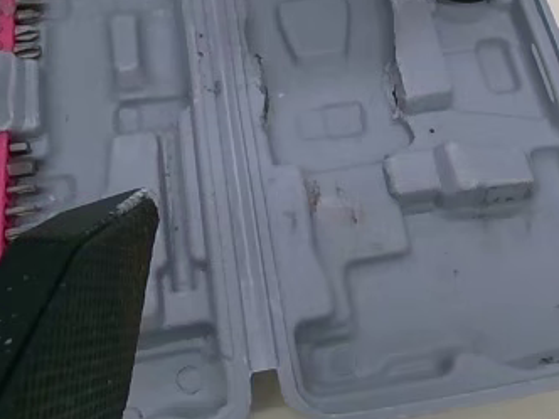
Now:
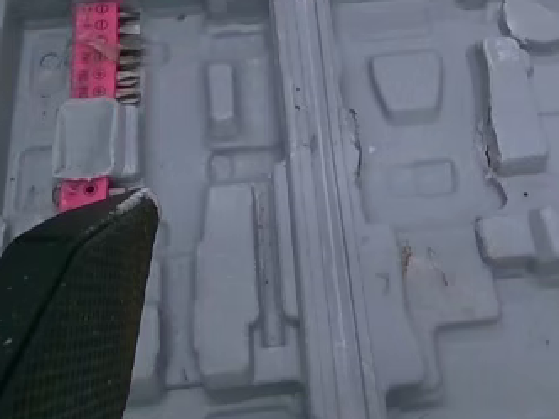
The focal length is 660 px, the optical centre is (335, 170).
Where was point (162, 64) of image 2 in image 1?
[64, 18]
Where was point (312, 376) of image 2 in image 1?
[220, 315]
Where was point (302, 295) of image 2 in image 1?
[209, 238]
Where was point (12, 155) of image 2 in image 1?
out of view
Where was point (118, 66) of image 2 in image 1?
[16, 20]
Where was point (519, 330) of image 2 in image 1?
[428, 262]
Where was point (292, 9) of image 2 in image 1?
out of view
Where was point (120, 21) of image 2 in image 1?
out of view
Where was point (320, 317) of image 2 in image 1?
[227, 258]
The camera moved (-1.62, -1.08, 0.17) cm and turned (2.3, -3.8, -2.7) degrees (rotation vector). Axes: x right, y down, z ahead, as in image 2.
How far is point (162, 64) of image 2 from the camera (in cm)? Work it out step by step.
Same point in image 1: (64, 18)
Lens distortion: small
Corrected for the turn = (64, 18) rotated by (-2.3, 3.8, 2.7) degrees = (122, 38)
Parallax in x = 122 - 162 = -40 px
Pixels from centre = 122 - 335 = -213 px
Depth = (focal length · move right - pixels from centre · move ahead) / parallax = (660 · (-1.62) - (-213) · 0.17) / (-40) = (-1069.2 - (-36.21)) / (-40) = -1032.99 / (-40) = 25.8 cm
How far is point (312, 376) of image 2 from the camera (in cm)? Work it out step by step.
Same point in image 1: (220, 315)
Lens distortion: small
Corrected for the turn = (220, 315) rotated by (-2.3, 3.8, 2.7) degrees = (256, 337)
Parallax in x = 256 - 312 = -56 px
Pixels from centre = 256 - 335 = -79 px
Depth = (focal length · move right - pixels from centre · move ahead) / parallax = (660 · (-1.62) - (-79) · 0.17) / (-56) = (-1069.2 - (-13.43)) / (-56) = -1055.77 / (-56) = 18.9 cm
